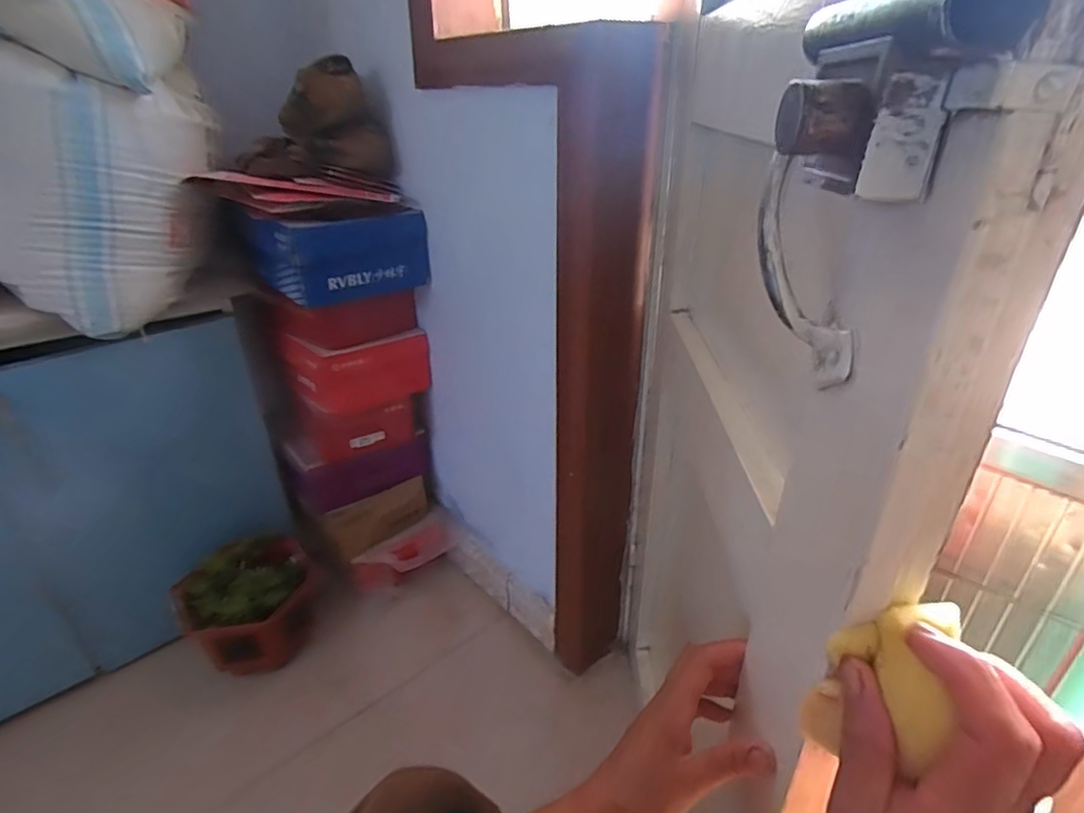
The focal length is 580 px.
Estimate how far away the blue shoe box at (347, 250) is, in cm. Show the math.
Opposite edges: (252, 260), (428, 252)
Actual size ≈ 28.9 cm
Size in pixels = √((428 - 252)² + (260 - 252)²) = 176 px
Depth = focal length · actual size / size in pixels = 580 · 28.9 / 176 = 95.2 cm
